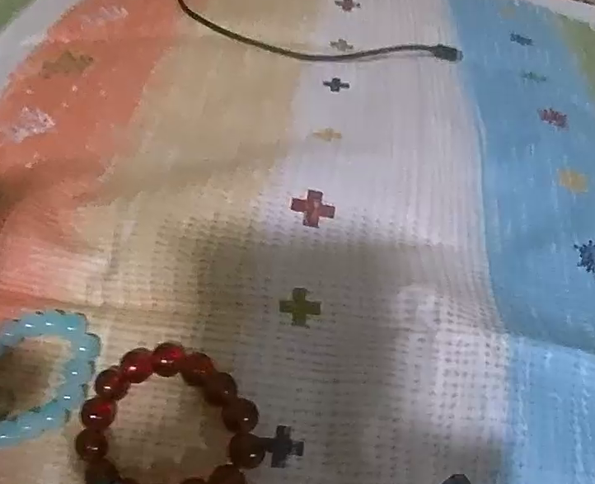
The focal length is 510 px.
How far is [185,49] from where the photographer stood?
1.090 feet

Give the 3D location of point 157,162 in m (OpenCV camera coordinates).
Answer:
(-0.073, -0.044, 0.261)

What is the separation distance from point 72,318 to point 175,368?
0.180ft

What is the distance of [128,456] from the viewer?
0.547 ft

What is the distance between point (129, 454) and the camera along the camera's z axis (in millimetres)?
167

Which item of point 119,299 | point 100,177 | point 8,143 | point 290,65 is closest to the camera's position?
point 119,299

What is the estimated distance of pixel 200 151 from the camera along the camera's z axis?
0.266 m

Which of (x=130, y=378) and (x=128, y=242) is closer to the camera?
(x=130, y=378)

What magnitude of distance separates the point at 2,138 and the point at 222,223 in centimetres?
17.0

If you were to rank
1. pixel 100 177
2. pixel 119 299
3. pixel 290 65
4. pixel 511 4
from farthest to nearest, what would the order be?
pixel 511 4, pixel 290 65, pixel 100 177, pixel 119 299

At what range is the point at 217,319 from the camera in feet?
0.660

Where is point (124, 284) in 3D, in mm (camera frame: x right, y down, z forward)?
(-75, 17, 212)

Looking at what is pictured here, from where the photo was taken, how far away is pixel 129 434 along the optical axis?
172 millimetres

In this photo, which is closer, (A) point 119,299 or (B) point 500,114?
(A) point 119,299

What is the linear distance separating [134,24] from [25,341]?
10.60 inches

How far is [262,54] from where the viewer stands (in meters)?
0.327

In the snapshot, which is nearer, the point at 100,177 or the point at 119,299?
the point at 119,299

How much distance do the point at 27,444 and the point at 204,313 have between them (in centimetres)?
9.0

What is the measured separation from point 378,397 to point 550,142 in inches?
8.05

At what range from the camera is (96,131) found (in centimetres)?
28.0

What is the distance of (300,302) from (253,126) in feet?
0.392

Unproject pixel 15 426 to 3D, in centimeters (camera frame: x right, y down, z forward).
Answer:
(-11.4, 6.8, 17.1)

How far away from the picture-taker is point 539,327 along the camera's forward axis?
195mm
